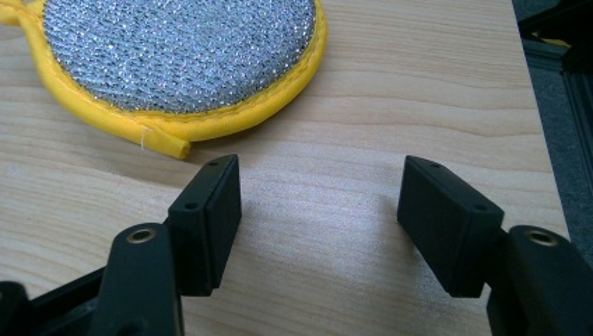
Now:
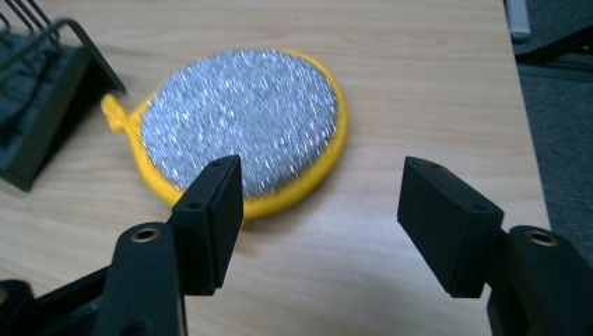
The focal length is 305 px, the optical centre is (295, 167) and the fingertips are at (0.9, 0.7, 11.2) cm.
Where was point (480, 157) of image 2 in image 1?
[475, 88]
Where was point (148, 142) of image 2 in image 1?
[55, 37]
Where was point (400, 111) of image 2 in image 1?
[385, 36]
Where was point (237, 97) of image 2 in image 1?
out of view
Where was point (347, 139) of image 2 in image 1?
[322, 62]
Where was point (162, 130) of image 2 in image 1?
[74, 22]
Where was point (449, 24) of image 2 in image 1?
out of view
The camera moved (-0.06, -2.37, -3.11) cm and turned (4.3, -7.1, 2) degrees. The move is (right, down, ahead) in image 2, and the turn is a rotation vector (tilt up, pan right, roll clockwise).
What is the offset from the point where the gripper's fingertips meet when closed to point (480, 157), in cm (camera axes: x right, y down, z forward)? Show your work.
In image 1: (475, 88)
Lens distortion: small
With the camera's turn undone = (475, 88) rotated by (-4.3, 7.1, -2) degrees = (523, 99)
Disparity in y = 99 - 157 = -58 px
Pixels from centre = 99 - 167 = -68 px
Depth = (focal length * move down - pixels from centre * move ahead) / disparity = (305 * (-2.37) - (-68) * (-3.11)) / (-58) = (-722.85 - 211.48) / (-58) = -934.33 / (-58) = 16.1 cm
Right of the camera = (x - centre x) * depth / focal length = (480 - 295) * 16.1 / 305 = 9.8 cm
Down from the camera = (y - centre y) * depth / focal length = (157 - 167) * 16.1 / 305 = -0.5 cm
Offset = (right, down, depth) - fingertips = (9.8, -0.5, 16.1) - (0.9, 0.7, 11.2) = (8.9, -1.2, 4.9) cm
If I closed now, would that point be between the fingertips? no
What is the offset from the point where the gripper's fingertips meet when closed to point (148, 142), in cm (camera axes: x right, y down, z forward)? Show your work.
In image 1: (55, 37)
Lens distortion: small
With the camera's turn undone = (55, 37) rotated by (-4.3, 7.1, -2) degrees = (113, 79)
Disparity in y = 79 - 142 = -63 px
Pixels from centre = 79 - 167 = -88 px
Depth = (focal length * move down - pixels from centre * move ahead) / disparity = (305 * (-2.37) - (-88) * (-3.11)) / (-63) = (-722.85 - 273.68) / (-63) = -996.53 / (-63) = 15.8 cm
Right of the camera = (x - centre x) * depth / focal length = (148 - 295) * 15.8 / 305 = -7.6 cm
Down from the camera = (y - centre y) * depth / focal length = (142 - 167) * 15.8 / 305 = -1.3 cm
Offset = (right, down, depth) - fingertips = (-7.6, -1.3, 15.8) - (0.9, 0.7, 11.2) = (-8.5, -2.0, 4.6) cm
If I closed now, would that point be between the fingertips? no
